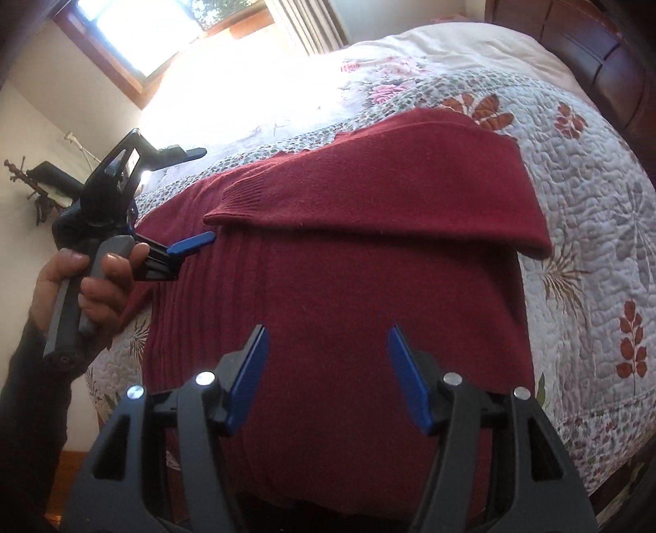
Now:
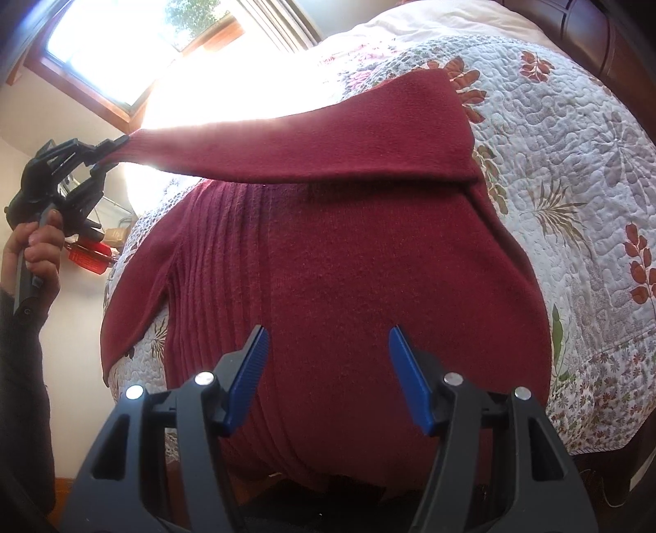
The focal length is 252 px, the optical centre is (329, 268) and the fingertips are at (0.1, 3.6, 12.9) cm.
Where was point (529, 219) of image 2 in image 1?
[535, 282]
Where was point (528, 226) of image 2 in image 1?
[532, 289]
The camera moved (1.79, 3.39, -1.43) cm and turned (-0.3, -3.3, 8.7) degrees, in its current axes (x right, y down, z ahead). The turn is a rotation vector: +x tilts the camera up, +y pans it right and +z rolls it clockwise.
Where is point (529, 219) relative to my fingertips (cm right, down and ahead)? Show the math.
Same point in image 1: (535, 282)
Lens distortion: too large to triangulate
Estimated depth ~ 21.9 cm
Right of the camera ~ 23.1 cm
Down from the camera ~ -5.7 cm
From the fingertips = (right, down, depth) - fingertips = (23.1, -5.7, 21.9) - (0.1, 3.6, 12.9) = (23.0, -9.3, 9.0) cm
If I closed now, would that point be between the fingertips? no
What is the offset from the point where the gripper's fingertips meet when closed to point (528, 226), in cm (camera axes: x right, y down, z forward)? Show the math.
Same point in image 1: (532, 289)
Lens distortion: too large to triangulate
Estimated depth ~ 21.6 cm
Right of the camera ~ 22.4 cm
Down from the camera ~ -4.8 cm
From the fingertips = (right, down, depth) - fingertips = (22.4, -4.8, 21.6) - (0.1, 3.6, 12.9) = (22.3, -8.4, 8.7) cm
If I closed now, would that point be between the fingertips? no
